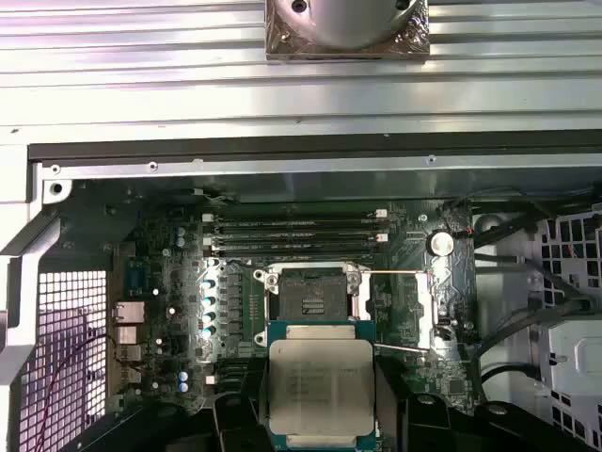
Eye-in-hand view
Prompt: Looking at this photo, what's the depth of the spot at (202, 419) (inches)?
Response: 4.3 in

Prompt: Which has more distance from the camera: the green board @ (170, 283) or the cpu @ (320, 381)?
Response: the green board

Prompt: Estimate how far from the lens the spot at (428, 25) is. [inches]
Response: 14.0 in

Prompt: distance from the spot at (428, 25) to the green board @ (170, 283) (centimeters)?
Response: 34.2 cm

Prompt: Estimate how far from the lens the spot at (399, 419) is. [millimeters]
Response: 116 mm

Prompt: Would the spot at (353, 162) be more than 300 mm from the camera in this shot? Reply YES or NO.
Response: NO

